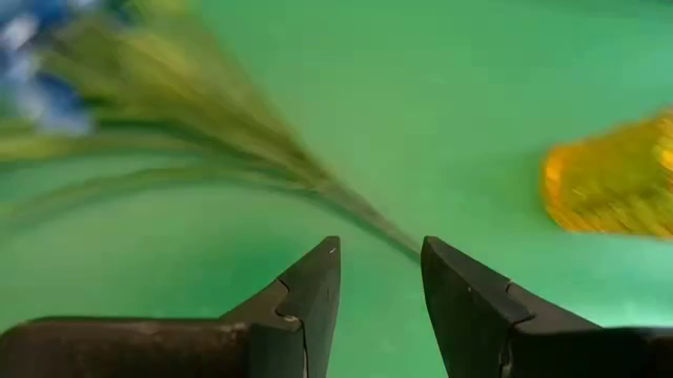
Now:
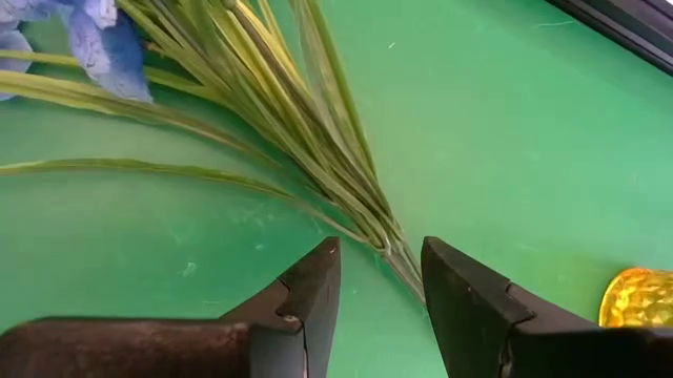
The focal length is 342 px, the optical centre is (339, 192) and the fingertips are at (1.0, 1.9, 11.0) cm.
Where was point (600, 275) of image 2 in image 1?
[527, 167]
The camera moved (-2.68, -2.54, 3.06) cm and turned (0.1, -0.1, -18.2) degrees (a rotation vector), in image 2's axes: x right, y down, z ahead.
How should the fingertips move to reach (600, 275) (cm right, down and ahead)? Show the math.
Same point in image 1: (527, 167)
Lens distortion: small
Without the rotation = (527, 167) rotated by (-0.1, 0.1, 18.2) degrees = (526, 228)
Disparity in x = 526 - 600 = -74 px
Pixels from centre = 526 - 339 = 187 px
Depth = (focal length * move right - pixels from centre * move ahead) / disparity = (342 * (-2.68) - 187 * 3.06) / (-74) = (-916.56 - 572.22) / (-74) = -1488.78 / (-74) = 20.1 cm
Right of the camera ≈ 15.6 cm
Down from the camera ≈ 5.0 cm
Offset = (right, down, depth) - fingertips = (15.6, 5.0, 20.1) - (1.0, 1.9, 11.0) = (14.6, 3.1, 9.1) cm
Would the fingertips close on that exact spot? no
